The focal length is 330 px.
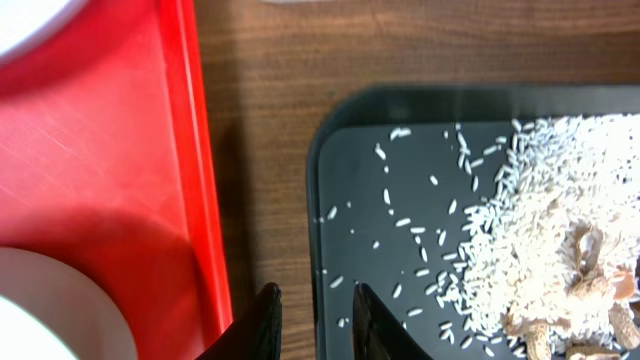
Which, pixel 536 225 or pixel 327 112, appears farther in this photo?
pixel 536 225

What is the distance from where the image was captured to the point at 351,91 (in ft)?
0.431

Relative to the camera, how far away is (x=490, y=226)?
15.0 centimetres

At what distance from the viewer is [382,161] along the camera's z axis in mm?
140

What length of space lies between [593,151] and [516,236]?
0.185 feet

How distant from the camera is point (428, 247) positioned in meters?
0.147

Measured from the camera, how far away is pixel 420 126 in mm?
142

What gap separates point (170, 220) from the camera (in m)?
0.127

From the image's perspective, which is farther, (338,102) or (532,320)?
(532,320)

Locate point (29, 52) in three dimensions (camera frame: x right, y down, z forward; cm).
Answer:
(-9.9, -4.4, 11.1)

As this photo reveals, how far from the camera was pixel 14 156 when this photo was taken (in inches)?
4.58

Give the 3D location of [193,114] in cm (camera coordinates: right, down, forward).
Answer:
(-4.3, -2.2, 11.3)

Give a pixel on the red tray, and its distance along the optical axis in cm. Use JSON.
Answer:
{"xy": [90, 180], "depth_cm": 12.1}

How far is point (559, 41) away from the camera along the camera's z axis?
0.468 ft

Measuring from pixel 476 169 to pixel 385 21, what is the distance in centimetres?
7.6

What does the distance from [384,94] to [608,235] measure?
135 mm
